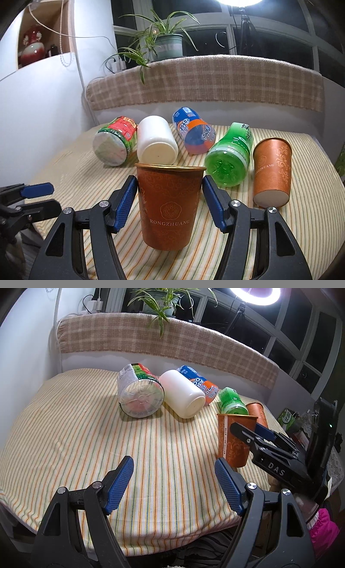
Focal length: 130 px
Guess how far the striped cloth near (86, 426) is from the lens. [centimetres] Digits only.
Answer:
20.1
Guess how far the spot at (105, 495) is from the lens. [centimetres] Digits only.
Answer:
6.6
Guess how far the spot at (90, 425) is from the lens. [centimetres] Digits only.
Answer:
20.5
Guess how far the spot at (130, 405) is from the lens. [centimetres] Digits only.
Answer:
21.9
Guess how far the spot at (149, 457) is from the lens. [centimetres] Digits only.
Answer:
19.5
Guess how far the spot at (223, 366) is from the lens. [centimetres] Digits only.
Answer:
43.0
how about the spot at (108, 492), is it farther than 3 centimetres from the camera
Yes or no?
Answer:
yes
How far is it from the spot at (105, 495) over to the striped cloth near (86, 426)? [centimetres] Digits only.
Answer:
18.1
